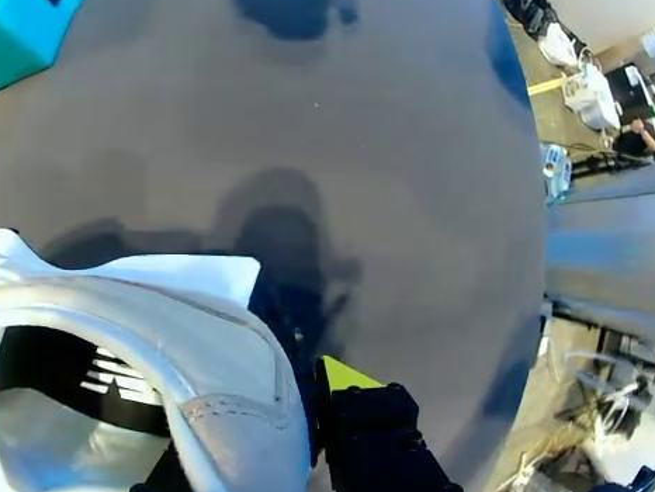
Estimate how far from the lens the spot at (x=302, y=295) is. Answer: 26.1 centimeters
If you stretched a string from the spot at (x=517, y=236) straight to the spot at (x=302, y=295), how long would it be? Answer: 25.9 centimeters
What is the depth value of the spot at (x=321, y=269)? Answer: 26.3 centimeters
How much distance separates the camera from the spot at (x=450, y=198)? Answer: 28.5 centimeters
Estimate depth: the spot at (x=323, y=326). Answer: 26.5 centimeters
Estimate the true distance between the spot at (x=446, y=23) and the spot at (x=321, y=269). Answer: 35.4 centimeters
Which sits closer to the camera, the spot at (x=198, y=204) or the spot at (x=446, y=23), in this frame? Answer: the spot at (x=198, y=204)
